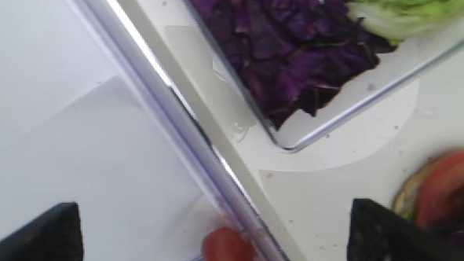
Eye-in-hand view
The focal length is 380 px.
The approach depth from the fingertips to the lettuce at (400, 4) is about 12.0 centimeters.
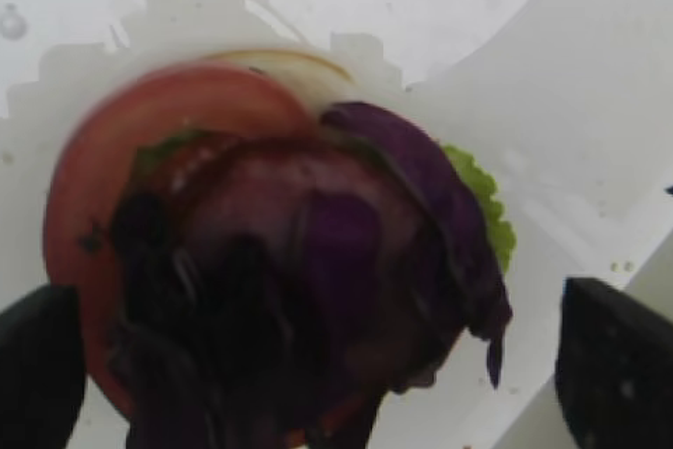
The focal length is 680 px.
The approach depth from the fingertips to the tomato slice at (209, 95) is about 2.5 centimeters.
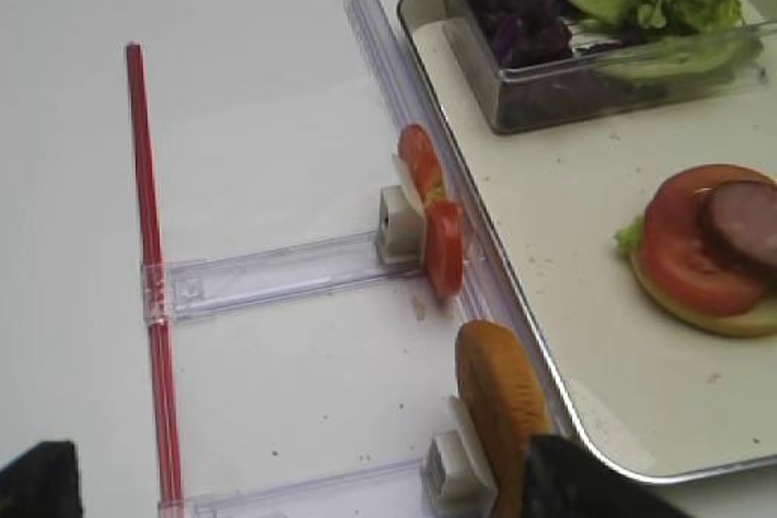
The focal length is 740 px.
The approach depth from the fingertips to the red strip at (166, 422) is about 21.9 centimeters.
